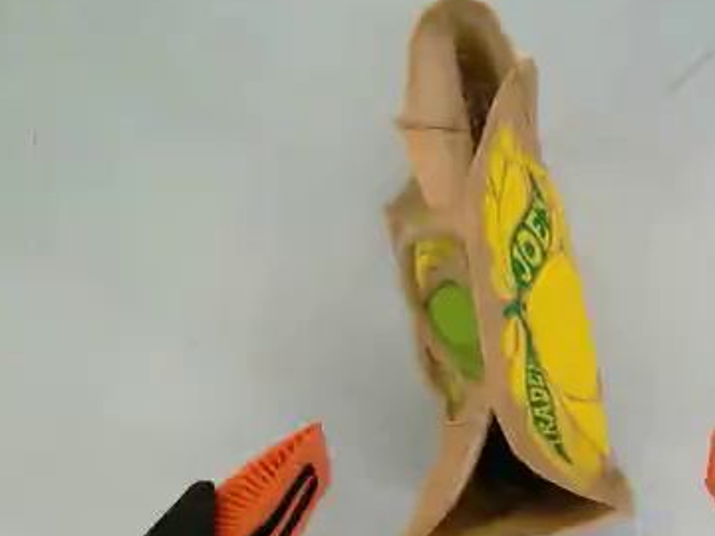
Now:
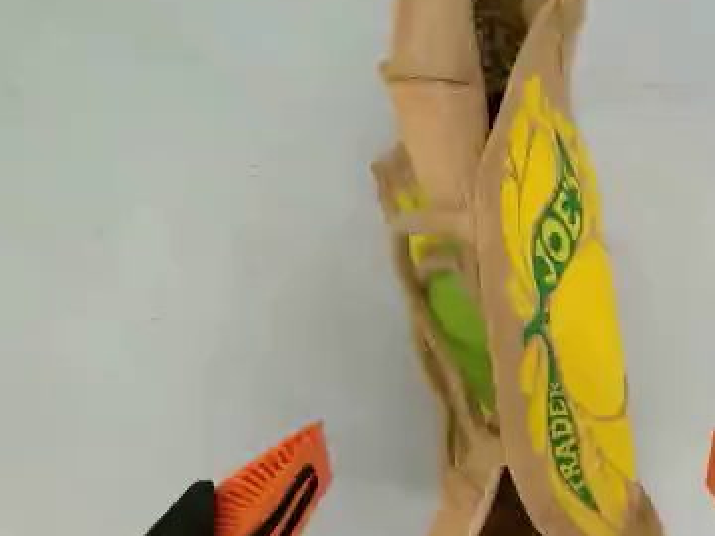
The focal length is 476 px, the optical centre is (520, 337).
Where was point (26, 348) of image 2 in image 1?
[76, 369]
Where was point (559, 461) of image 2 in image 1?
[537, 419]
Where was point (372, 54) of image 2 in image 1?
[383, 121]
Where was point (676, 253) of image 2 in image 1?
[637, 271]
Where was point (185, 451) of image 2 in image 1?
[211, 460]
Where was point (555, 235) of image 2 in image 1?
[528, 243]
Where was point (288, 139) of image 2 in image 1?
[314, 188]
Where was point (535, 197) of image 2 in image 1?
[510, 211]
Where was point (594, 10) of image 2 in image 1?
[558, 84]
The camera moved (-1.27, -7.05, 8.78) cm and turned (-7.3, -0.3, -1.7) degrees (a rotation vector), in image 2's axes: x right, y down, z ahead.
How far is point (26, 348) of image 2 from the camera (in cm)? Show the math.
Same point in image 1: (76, 369)
Lens distortion: too large to triangulate
Depth by eye: about 57.3 cm
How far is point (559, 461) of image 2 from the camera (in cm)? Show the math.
Same point in image 1: (537, 419)
Lens distortion: small
With the camera's turn undone = (537, 419) rotated by (7.3, 0.3, 1.7) degrees = (538, 358)
Shift in y = 358 - 461 = -103 px
Pixels from centre = 358 - 337 = 21 px
Depth = (focal length * move down - pixels from centre * move ahead) / shift = (476 * (-7.05) - 21 * 8.78) / (-103) = (-3355.8 - 184.38) / (-103) = -3540.18 / (-103) = 34.4 cm
